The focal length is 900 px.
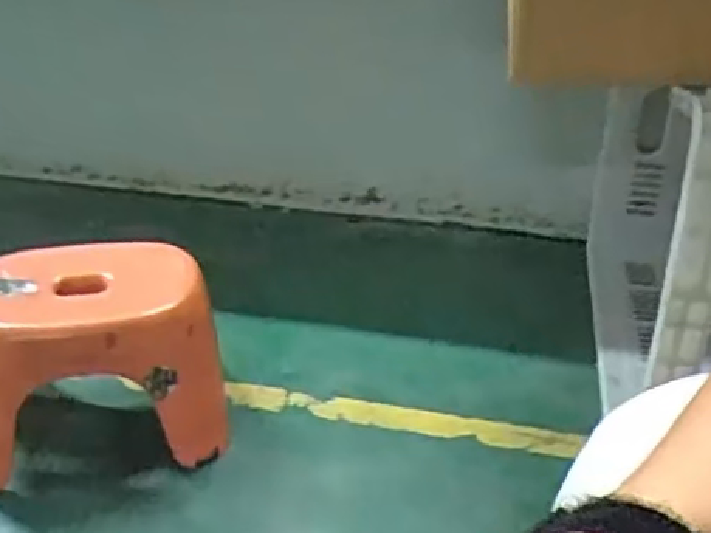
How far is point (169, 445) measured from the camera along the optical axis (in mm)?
1020

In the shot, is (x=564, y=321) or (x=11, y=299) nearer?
(x=11, y=299)

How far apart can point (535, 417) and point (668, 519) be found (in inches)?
36.33

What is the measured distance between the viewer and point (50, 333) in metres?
0.96

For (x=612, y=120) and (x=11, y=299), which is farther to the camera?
(x=612, y=120)

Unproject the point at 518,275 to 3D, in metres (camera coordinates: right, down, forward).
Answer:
(0.294, 0.015, 1.624)

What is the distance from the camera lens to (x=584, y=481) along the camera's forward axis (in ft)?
1.40

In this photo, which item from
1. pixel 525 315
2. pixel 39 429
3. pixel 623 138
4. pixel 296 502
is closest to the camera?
pixel 296 502

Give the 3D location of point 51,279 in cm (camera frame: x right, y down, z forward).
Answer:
(-35.1, 1.5, 104.0)

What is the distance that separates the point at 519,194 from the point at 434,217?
155 mm

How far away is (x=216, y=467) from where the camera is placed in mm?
1024

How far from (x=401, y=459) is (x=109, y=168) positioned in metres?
0.95

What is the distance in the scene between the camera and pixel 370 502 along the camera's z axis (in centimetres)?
96.9

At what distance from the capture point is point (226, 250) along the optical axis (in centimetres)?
167.9

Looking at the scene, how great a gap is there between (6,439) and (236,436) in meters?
0.26

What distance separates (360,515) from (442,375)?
29.2 cm

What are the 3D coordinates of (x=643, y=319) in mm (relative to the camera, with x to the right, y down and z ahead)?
(430, 80, 1340)

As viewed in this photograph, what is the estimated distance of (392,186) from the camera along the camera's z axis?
1.65 metres

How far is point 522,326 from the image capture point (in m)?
1.67

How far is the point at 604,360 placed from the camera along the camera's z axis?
119.1 cm

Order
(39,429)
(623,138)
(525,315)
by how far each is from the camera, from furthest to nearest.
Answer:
(525,315)
(623,138)
(39,429)

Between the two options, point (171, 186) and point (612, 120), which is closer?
point (612, 120)

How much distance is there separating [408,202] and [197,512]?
817 mm
